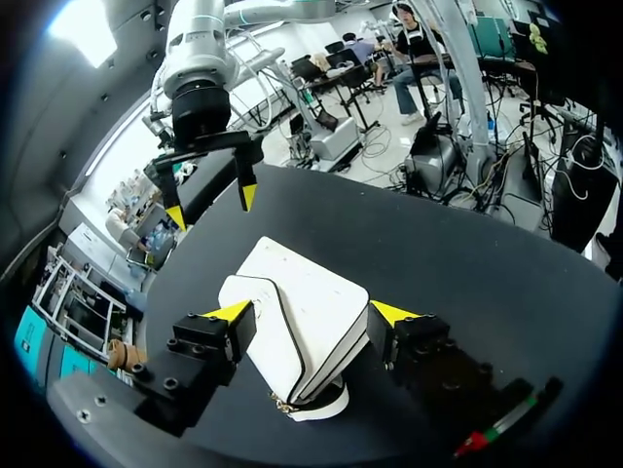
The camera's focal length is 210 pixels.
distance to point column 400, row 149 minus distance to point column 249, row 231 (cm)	117.0
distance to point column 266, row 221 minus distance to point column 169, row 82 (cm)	26.0
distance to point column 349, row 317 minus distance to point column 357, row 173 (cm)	-153.7
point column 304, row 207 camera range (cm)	39.0
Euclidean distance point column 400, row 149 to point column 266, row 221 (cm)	163.5
